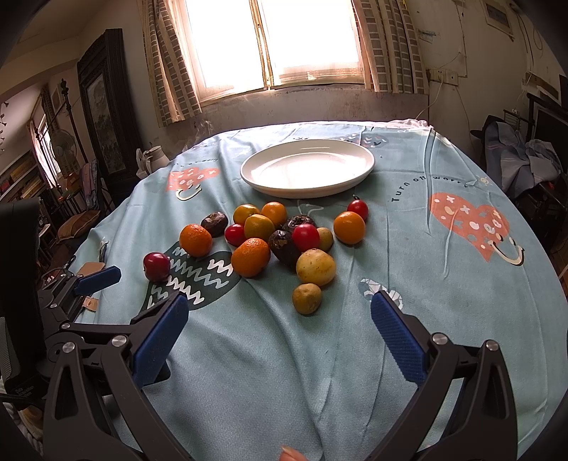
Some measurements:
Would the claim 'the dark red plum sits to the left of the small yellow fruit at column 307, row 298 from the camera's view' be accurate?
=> Yes.
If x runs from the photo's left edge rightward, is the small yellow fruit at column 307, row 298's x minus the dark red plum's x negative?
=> No.
